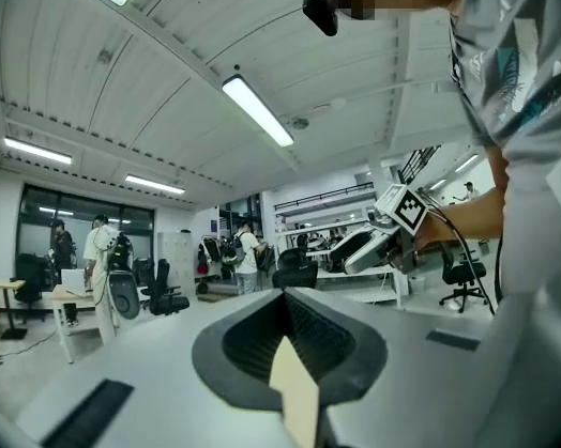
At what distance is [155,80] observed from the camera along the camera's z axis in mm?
1051

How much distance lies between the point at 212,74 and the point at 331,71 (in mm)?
1289

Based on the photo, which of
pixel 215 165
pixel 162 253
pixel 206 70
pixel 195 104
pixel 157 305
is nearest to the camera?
pixel 206 70

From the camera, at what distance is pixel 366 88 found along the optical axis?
1.501 meters

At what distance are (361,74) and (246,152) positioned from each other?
86.11 inches

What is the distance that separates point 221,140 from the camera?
2.310 metres

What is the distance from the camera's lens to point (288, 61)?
1.170 metres

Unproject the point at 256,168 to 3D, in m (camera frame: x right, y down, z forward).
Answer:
(-0.534, -1.219, 3.378)

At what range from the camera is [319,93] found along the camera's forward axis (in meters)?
1.616

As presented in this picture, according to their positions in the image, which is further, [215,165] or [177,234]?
[177,234]

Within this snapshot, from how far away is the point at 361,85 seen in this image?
1.461 metres

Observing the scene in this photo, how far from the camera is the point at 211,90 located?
1224 mm

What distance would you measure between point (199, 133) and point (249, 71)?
1.221 metres

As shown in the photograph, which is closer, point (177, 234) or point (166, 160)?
point (166, 160)

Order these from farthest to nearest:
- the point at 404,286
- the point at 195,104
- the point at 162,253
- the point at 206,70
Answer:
1. the point at 162,253
2. the point at 404,286
3. the point at 195,104
4. the point at 206,70

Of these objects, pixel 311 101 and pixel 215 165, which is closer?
pixel 311 101

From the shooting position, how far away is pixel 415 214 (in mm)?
261

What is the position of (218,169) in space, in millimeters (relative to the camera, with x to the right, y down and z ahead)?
(-1319, -1149, 3186)

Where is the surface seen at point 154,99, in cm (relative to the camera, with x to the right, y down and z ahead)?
(-149.5, -141.8, 127.9)

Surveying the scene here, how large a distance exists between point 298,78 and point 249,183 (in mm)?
2929

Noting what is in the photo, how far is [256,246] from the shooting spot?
2650mm

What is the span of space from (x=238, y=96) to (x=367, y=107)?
6.189 ft

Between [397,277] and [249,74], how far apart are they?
11.532 feet
